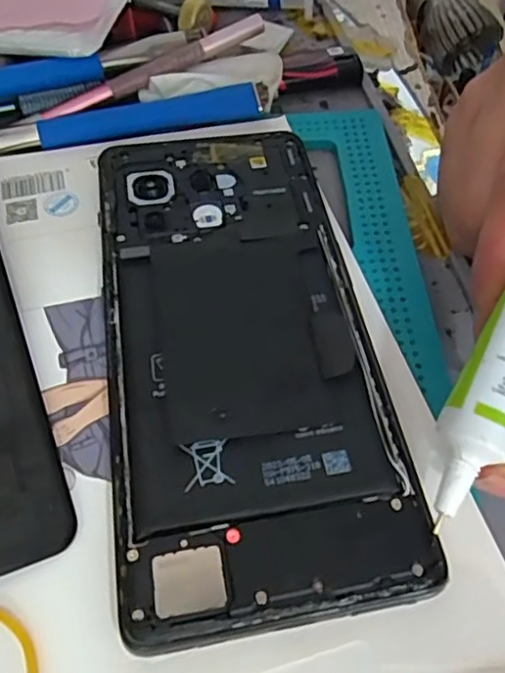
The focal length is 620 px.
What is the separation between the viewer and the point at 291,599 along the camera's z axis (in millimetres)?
137

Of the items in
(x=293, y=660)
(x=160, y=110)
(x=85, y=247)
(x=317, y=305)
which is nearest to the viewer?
(x=293, y=660)

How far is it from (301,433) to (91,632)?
0.065m

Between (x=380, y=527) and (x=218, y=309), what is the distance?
0.074 m

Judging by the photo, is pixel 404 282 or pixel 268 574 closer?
pixel 268 574

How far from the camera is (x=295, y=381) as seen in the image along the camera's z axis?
0.543 ft

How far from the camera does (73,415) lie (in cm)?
17.1

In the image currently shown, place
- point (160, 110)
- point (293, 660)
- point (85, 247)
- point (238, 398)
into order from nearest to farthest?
point (293, 660) → point (238, 398) → point (85, 247) → point (160, 110)

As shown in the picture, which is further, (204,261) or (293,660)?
(204,261)

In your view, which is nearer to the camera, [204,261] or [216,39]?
[204,261]

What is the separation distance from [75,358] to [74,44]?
0.432 ft

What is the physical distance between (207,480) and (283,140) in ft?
0.431

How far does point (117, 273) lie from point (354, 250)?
3.08 inches

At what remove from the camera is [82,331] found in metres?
0.186

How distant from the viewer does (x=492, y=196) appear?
0.524ft

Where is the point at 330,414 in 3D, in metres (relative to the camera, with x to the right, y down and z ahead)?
(0.020, 0.020, 0.161)

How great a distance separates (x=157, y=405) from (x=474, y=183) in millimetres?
104

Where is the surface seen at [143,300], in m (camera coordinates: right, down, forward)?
(-0.032, -0.011, 0.182)

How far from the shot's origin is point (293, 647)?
0.139 m

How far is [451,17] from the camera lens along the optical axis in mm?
387

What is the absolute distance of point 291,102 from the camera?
0.858 feet

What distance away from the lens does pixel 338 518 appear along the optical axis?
5.79 inches

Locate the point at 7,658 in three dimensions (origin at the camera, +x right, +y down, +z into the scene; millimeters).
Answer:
(-52, 69, 137)
